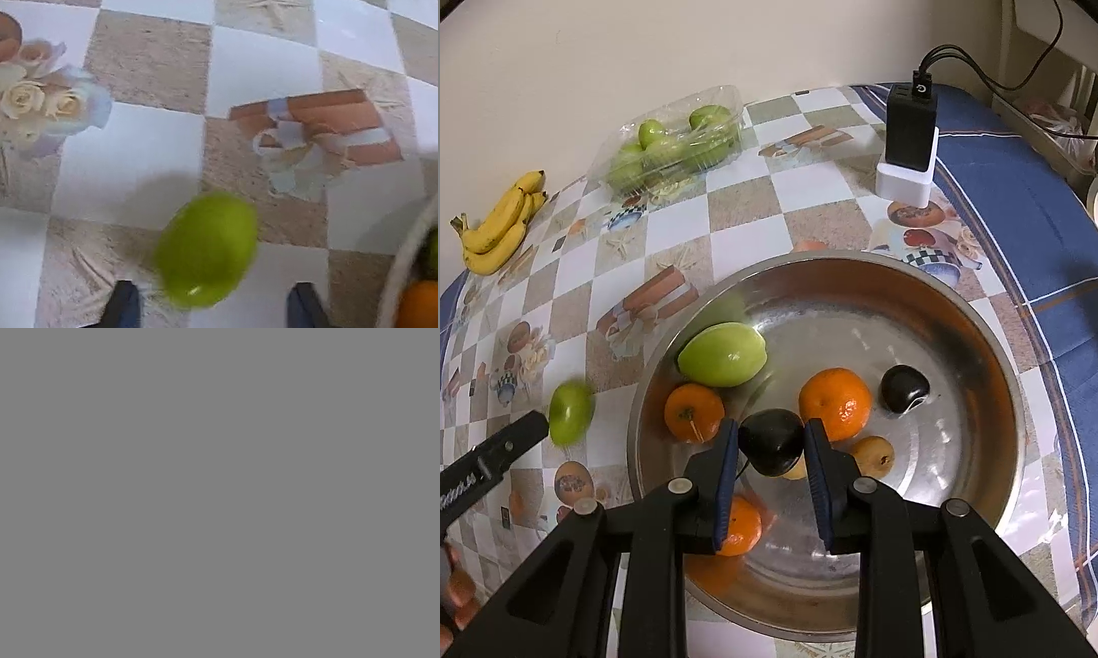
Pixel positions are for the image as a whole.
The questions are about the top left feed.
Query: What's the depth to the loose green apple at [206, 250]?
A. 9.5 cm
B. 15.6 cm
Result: B. 15.6 cm
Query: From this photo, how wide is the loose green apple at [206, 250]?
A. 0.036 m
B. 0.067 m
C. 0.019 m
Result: A. 0.036 m
